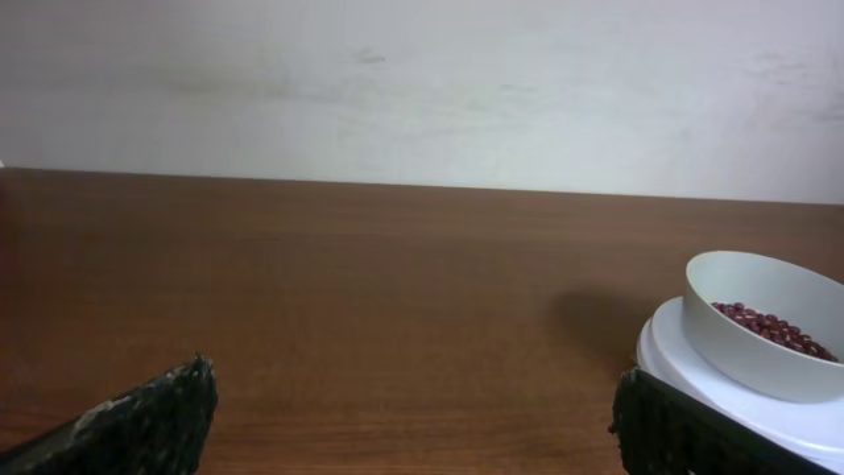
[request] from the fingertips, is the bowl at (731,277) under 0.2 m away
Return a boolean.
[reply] false
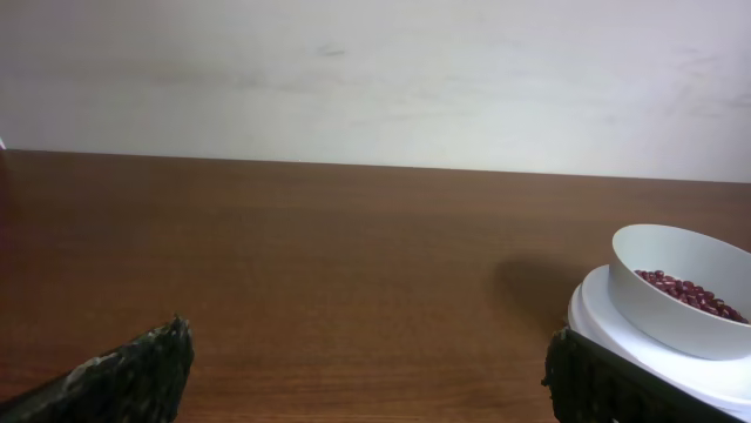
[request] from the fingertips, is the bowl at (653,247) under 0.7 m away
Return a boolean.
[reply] true
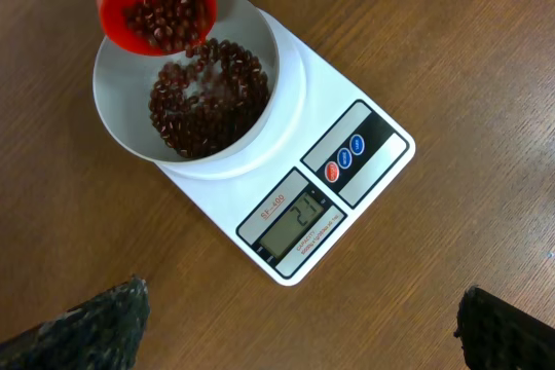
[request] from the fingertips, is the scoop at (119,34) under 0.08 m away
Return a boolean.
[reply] false
